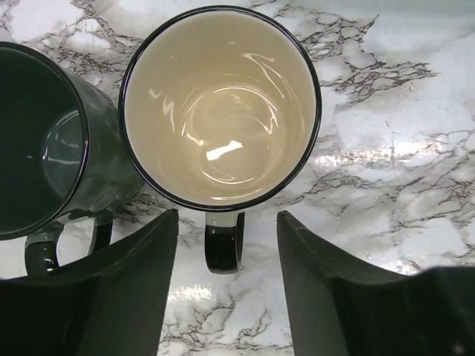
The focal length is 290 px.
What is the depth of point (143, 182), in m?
0.210
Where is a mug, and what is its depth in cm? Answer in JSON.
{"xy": [238, 116], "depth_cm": 19.7}
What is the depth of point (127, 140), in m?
0.126
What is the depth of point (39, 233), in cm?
13.8
